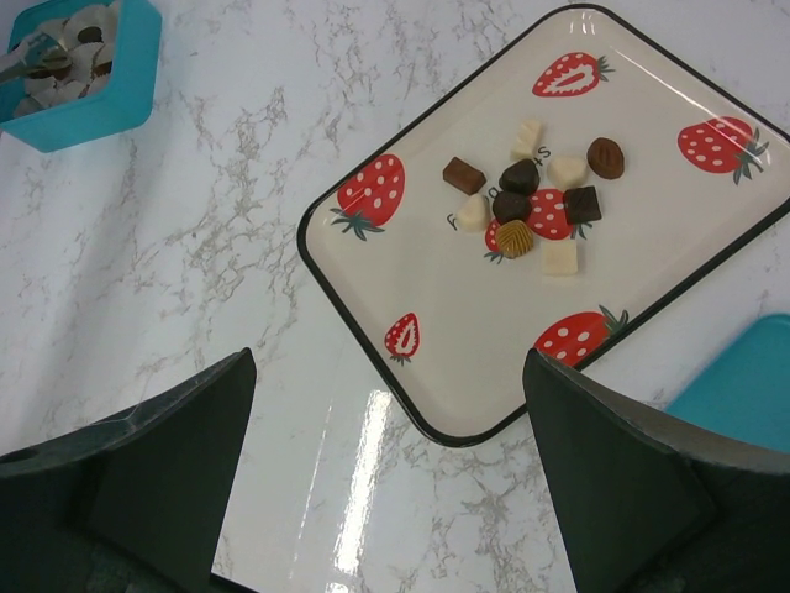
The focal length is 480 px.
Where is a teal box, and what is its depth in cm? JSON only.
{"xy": [121, 105], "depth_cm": 55.5}
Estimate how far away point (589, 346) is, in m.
0.362
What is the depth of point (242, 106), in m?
0.545
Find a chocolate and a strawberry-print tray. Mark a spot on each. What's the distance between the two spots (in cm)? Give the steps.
Chocolate: at (462, 176), depth ≈ 42.4 cm
Strawberry-print tray: at (446, 314), depth ≈ 40.7 cm
Offset in the image plane ≈ 12.2 cm
Depth offset = 42.4 − 40.7 = 1.7 cm
Straight-line distance = √(offset in the image plane² + depth offset²) = √(12.2² + 1.7²) = 12.3 cm
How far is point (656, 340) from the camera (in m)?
0.357
